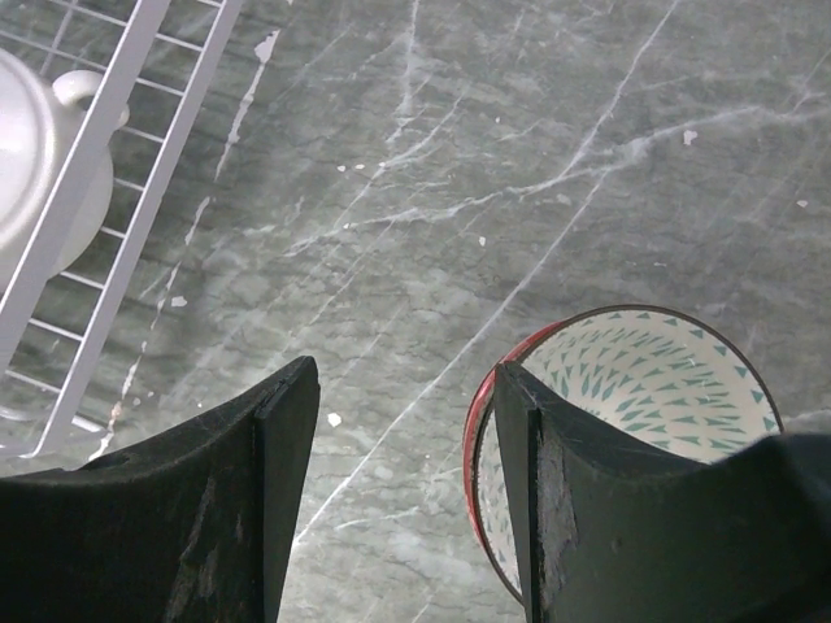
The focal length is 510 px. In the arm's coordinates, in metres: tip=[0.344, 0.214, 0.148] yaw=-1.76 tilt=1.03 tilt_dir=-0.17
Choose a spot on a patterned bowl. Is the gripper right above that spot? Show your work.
Patterned bowl: pixel (647, 369)
Where the gripper would land: (426, 374)
Error right in the picture ≈ 0.093 m
Error up in the picture ≈ 0.002 m
Picture right, in the arm's axes = (cos(yaw), sin(yaw)) = (cos(-1.76), sin(-1.76)) = (-0.188, -0.982)
Picture up, in the arm's axes = (-sin(yaw), cos(yaw)) = (0.982, -0.188)
Move = error right × picture right + error up × picture up = 0.093 × (-0.188, -0.982) + 0.002 × (0.982, -0.188) = (-0.016, -0.092) m
Goal = tip + move = (0.344, 0.214) + (-0.016, -0.092) = (0.328, 0.122) m
Length of the move = √((-0.016)² + (-0.092)²) = 0.093 m
Lined up (within 0.02 m)? 0.093 ≥ 0.02, so no
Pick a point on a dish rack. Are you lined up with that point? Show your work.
Dish rack: pixel (35, 409)
Where the gripper would land: (426, 374)
Error right in the picture ≈ -0.219 m
Error up in the picture ≈ -0.022 m
Picture right, in the arm's axes = (cos(yaw), sin(yaw)) = (cos(-1.76), sin(-1.76)) = (-0.188, -0.982)
Picture up, in the arm's axes = (-sin(yaw), cos(yaw)) = (0.982, -0.188)
Move = error right × picture right + error up × picture up = -0.219 × (-0.188, -0.982) + (-0.022) × (0.982, -0.188) = (0.020, 0.219) m
Goal = tip + move = (0.344, 0.214) + (0.020, 0.219) = (0.364, 0.433) m
Length of the move = √(0.020² + 0.219²) = 0.220 m
Lined up (within 0.02 m)? 0.220 ≥ 0.02, so no
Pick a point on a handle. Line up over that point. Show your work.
Handle: pixel (75, 85)
Where the gripper would land: (426, 374)
Error right in the picture ≈ -0.151 m
Error up in the picture ≈ 0.122 m
Picture right, in the arm's axes = (cos(yaw), sin(yaw)) = (cos(-1.76), sin(-1.76)) = (-0.188, -0.982)
Picture up, in the arm's axes = (-sin(yaw), cos(yaw)) = (0.982, -0.188)
Move = error right × picture right + error up × picture up = -0.151 × (-0.188, -0.982) + 0.122 × (0.982, -0.188) = (0.148, 0.125) m
Goal = tip + move = (0.344, 0.214) + (0.148, 0.125) = (0.492, 0.339) m
Length of the move = √(0.148² + 0.125²) = 0.194 m
Lined up to begin with (within 0.02 m)? 0.194 ≥ 0.02, so no
